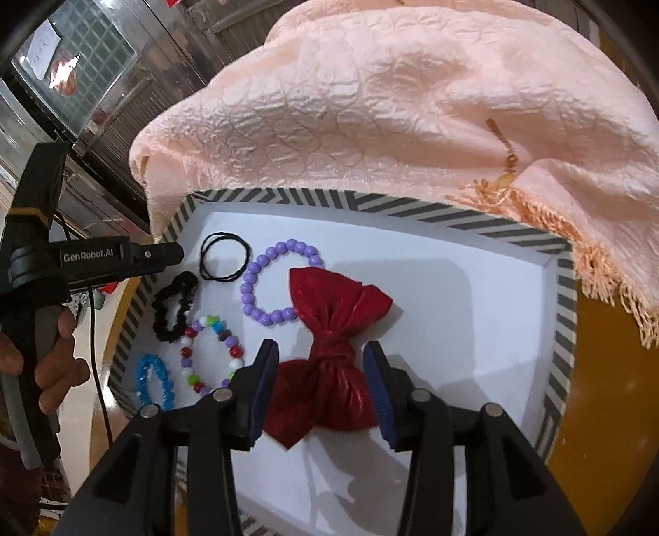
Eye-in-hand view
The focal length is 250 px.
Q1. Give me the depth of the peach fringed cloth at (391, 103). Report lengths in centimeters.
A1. 13.5 cm

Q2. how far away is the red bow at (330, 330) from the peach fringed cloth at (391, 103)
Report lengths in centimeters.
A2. 15.3 cm

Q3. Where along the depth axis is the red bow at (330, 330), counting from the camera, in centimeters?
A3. 13.9 cm

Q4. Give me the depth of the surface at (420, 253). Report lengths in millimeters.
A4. 158 mm

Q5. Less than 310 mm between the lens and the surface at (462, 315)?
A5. yes

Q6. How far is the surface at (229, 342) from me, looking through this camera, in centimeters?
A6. 17.4 cm

